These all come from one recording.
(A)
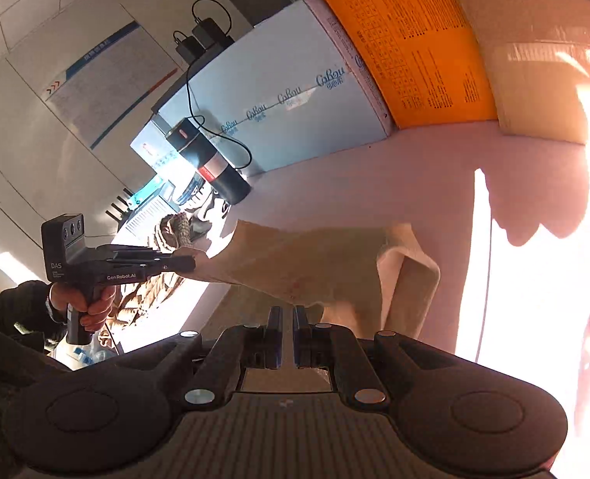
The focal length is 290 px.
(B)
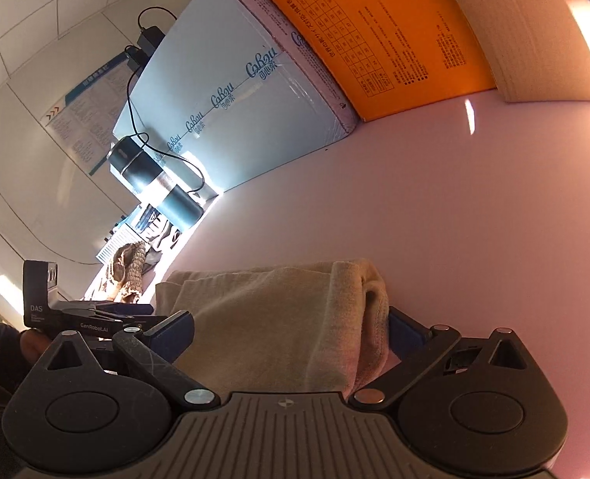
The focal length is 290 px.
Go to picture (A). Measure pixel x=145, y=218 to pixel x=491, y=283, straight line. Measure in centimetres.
about 92.6cm
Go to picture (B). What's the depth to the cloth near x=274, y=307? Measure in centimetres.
about 17.5cm
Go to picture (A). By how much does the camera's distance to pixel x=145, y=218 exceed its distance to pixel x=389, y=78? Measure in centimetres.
about 46.1cm
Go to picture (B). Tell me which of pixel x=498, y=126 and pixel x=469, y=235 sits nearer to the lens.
pixel x=469, y=235
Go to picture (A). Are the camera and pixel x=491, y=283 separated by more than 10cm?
yes
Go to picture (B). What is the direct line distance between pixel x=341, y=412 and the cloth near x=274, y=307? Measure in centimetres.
about 12.6cm
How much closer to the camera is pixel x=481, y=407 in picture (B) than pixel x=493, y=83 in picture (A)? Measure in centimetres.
21.4cm
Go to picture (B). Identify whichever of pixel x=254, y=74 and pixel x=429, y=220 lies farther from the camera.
pixel x=254, y=74
